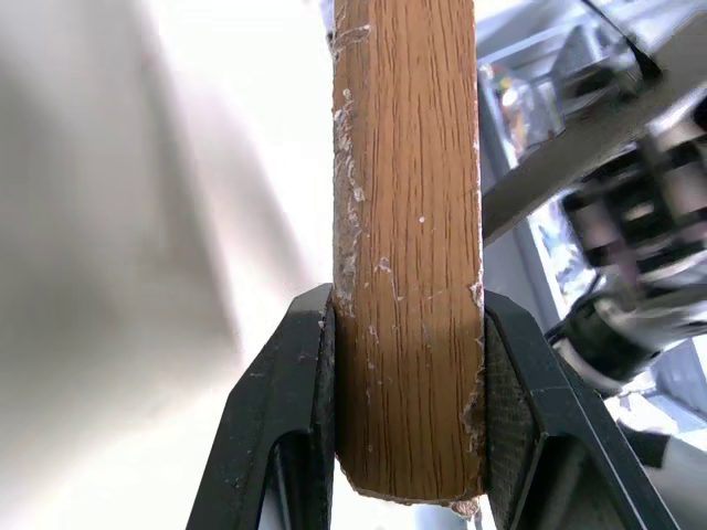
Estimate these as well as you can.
camera depth of the surface at (489, 379):
7.3cm
the surface at (162, 202) farther than the surface at (604, 409) by:
10.1cm
the surface at (460, 391) depth:
7.3cm
the surface at (431, 98) ↔ the surface at (489, 379) distance:
5.2cm
deeper object, the surface at (191, 366) vs the surface at (94, 298):
the surface at (191, 366)
measured depth of the surface at (431, 98):
8.1cm
